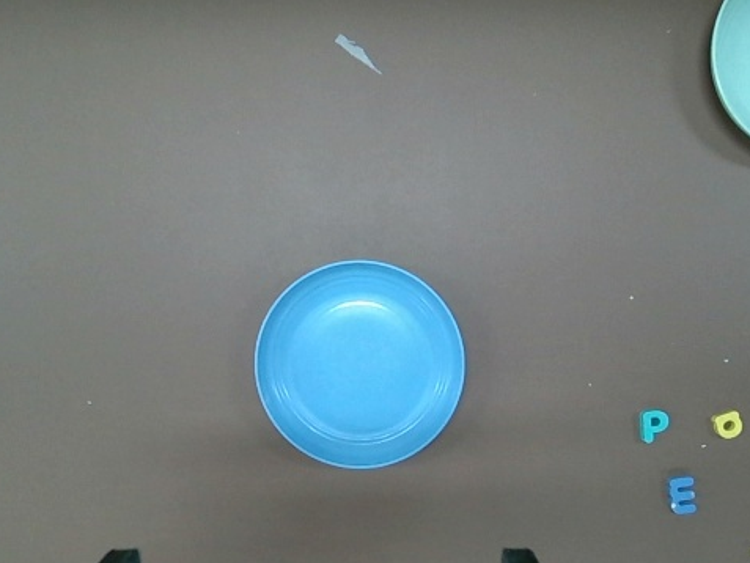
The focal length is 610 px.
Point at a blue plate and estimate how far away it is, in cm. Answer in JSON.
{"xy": [359, 348], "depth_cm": 58.9}
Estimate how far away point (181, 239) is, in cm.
59.1
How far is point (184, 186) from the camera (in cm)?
58.7
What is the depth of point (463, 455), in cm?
60.2
